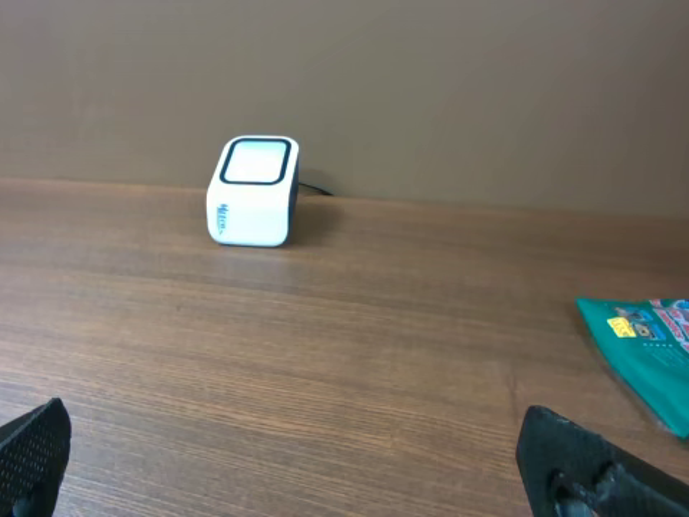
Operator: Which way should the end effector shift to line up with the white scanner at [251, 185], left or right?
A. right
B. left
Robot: B
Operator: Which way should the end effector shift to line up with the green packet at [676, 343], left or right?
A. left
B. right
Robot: B
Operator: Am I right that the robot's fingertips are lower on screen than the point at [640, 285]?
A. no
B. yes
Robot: B
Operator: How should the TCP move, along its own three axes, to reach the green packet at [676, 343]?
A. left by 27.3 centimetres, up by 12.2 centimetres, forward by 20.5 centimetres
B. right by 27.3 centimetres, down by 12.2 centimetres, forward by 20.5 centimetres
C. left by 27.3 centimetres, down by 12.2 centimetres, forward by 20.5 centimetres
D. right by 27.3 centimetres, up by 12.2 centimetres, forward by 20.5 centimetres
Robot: B
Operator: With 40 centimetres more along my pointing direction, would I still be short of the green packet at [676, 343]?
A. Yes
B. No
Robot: B
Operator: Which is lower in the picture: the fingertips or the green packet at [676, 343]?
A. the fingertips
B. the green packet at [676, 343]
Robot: A
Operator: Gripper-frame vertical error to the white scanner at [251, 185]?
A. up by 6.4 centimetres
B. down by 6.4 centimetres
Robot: B
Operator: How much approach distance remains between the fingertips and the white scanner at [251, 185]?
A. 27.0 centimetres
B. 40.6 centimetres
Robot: B
